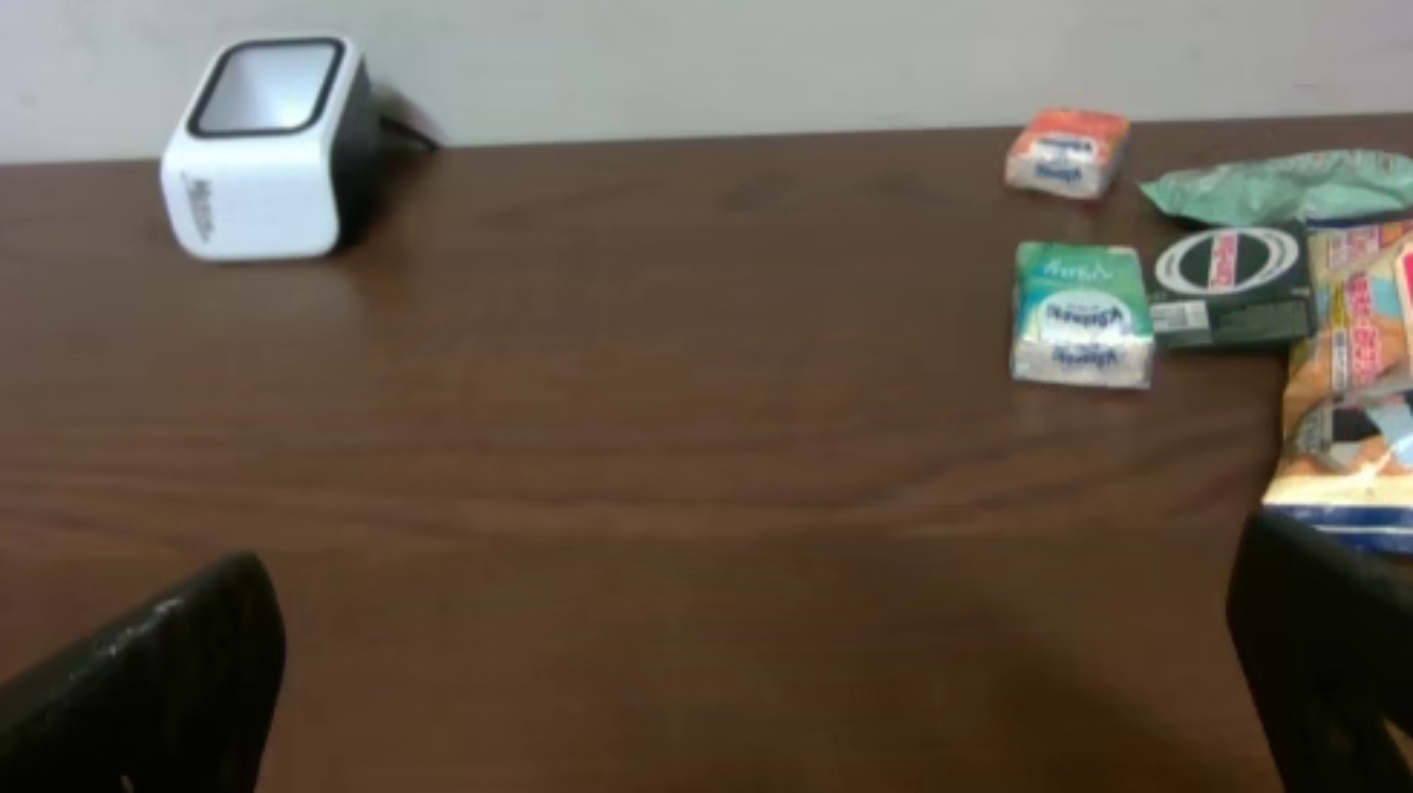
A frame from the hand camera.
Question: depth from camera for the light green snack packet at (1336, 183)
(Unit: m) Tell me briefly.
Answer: Somewhere near 0.48 m.

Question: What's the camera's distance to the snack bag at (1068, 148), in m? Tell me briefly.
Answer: About 0.52 m.

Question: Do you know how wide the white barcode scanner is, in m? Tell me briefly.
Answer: Looks like 0.11 m.

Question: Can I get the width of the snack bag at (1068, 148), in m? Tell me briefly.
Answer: Looks like 0.06 m.

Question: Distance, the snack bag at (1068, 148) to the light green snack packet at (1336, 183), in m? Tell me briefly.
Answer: They're about 0.13 m apart.

